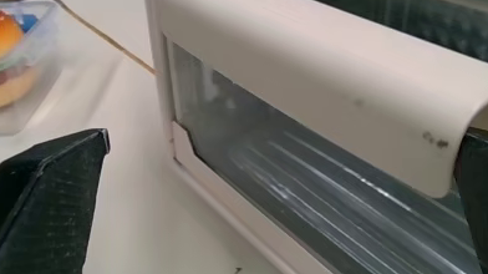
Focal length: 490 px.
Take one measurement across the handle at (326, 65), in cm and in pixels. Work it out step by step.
Physical size ≈ 3.5 cm
Endpoints: (305, 126), (346, 13)
Size in pixels = √((346 - 305)² + (126 - 13)²) = 120 px
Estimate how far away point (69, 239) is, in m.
0.081
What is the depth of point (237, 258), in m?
0.272
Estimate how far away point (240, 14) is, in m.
0.153
